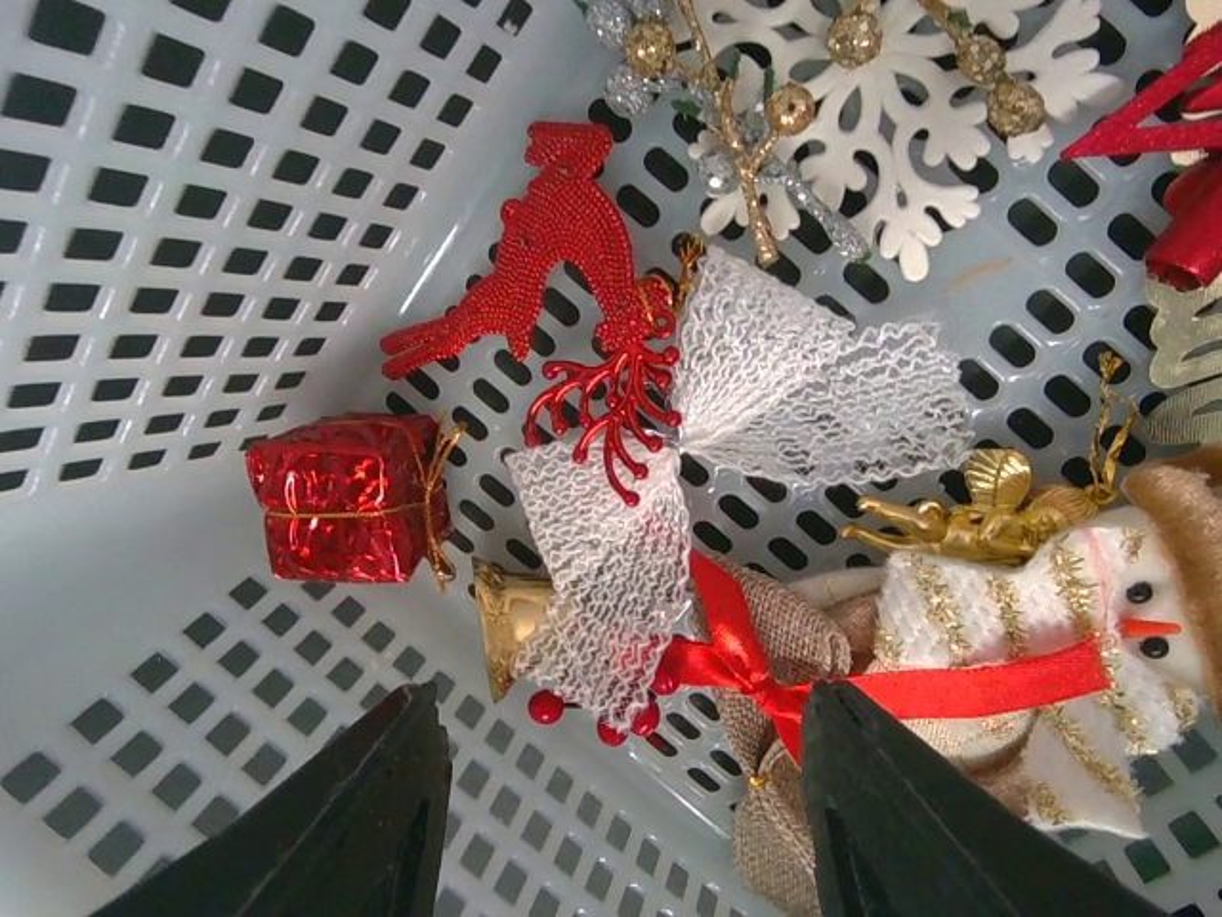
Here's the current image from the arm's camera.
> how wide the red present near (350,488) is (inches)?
1.6 inches
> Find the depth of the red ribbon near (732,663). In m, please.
0.161 metres
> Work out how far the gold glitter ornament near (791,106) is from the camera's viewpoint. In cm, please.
12.7 centimetres
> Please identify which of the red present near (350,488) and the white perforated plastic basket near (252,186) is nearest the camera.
The white perforated plastic basket
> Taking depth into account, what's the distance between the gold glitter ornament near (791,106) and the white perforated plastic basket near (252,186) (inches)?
3.7 inches
